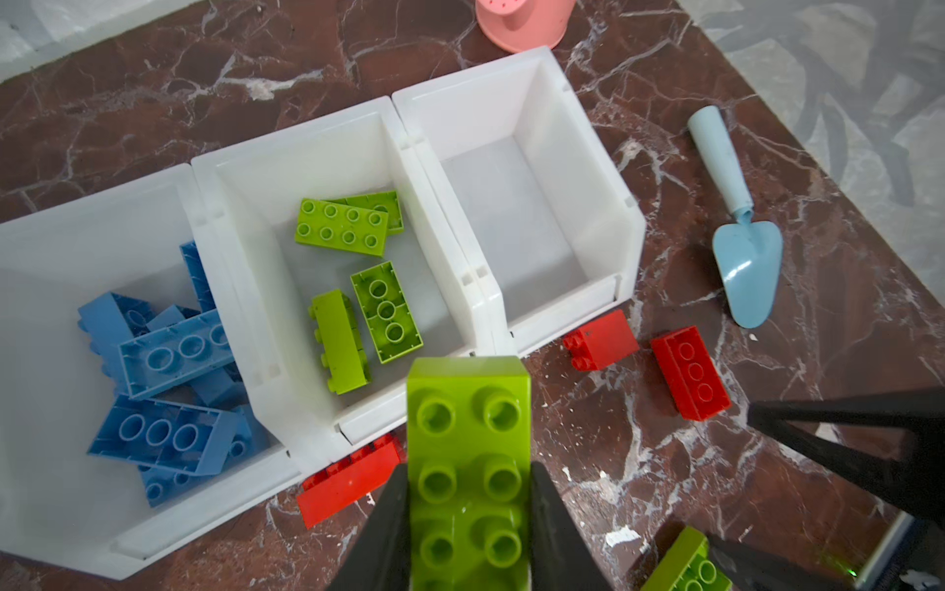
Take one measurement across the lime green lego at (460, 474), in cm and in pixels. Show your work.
True span: about 3.0 cm
Edges: (408, 474), (529, 474)
Span in the image = 529 - 408 = 121 px
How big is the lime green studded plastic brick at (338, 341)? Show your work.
True span: about 6.3 cm
Edges: (326, 293), (352, 390)
Span in the image = sqrt((352 - 326)^2 + (390 - 293)^2) = 100 px
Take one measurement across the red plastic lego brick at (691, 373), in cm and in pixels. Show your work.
True span: about 3.7 cm
Edges: (668, 384), (712, 364)
Span in the image = sqrt((712 - 668)^2 + (384 - 364)^2) = 48 px
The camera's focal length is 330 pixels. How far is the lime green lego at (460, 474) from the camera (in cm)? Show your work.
Depth = focal length * true span / span in the image = 330 * 3.0 / 121 = 8.2 cm
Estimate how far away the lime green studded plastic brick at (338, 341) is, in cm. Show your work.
Depth = focal length * true span / span in the image = 330 * 6.3 / 100 = 20.8 cm
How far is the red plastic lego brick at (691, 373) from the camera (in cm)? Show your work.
Depth = focal length * true span / span in the image = 330 * 3.7 / 48 = 25.4 cm
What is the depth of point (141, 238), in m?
0.21
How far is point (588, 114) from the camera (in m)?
0.33
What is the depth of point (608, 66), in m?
0.34
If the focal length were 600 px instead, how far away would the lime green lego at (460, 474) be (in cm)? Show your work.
Depth = focal length * true span / span in the image = 600 * 3.0 / 121 = 14.9 cm
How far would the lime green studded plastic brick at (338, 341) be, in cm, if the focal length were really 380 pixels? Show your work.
Depth = focal length * true span / span in the image = 380 * 6.3 / 100 = 23.9 cm
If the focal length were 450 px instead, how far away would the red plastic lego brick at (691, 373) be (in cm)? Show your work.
Depth = focal length * true span / span in the image = 450 * 3.7 / 48 = 34.7 cm
